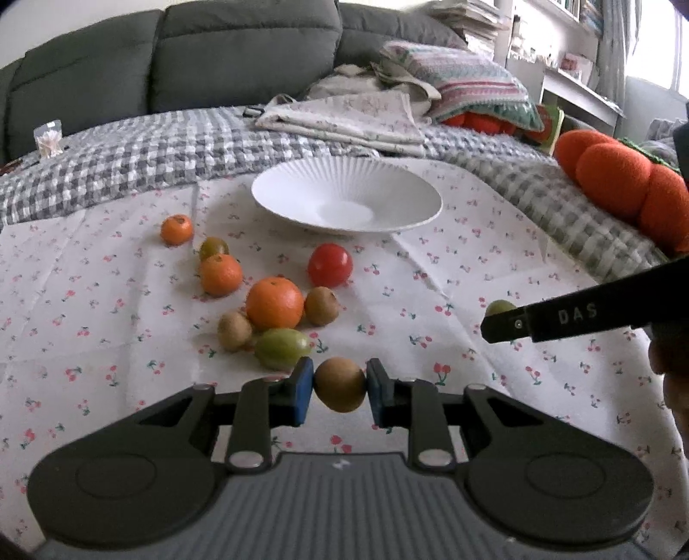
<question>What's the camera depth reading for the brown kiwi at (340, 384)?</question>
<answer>Approx. 12.7 cm</answer>
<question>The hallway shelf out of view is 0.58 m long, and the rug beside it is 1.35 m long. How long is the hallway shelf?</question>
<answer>0.58 m</answer>
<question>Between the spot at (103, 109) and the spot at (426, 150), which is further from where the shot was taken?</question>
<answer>The spot at (103, 109)</answer>
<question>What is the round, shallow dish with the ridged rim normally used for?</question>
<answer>Serving or holding food</answer>
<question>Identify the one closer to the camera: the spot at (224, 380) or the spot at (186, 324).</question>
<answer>The spot at (224, 380)</answer>
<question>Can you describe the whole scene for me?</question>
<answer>A gripper holds a small brown round item above a table covered with a floral cloth, where orange, red, green and brown fruit-like items lie near a plate. A second black device with lettering on it reaches in from the right. Behind the table are a checkered cover, dark padded cushions, a striped pillow and a bright window.</answer>
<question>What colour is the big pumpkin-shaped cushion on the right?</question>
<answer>It is orange.</answer>
